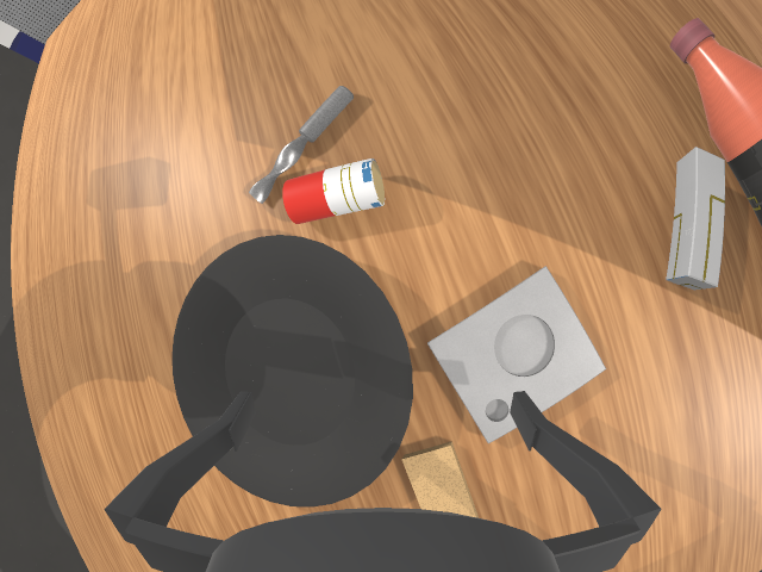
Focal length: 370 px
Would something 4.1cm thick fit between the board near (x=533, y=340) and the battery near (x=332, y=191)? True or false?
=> true
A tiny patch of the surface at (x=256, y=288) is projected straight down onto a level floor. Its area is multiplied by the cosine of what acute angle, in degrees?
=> 27
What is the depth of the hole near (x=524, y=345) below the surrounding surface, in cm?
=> 0.3
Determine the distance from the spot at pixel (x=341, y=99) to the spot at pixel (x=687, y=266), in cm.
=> 21.1
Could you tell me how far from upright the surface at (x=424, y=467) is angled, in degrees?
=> 90
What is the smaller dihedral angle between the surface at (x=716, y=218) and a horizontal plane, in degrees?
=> 0
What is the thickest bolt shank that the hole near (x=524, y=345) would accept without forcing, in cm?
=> 3.0
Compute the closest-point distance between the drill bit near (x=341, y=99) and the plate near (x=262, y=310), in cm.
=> 2.9
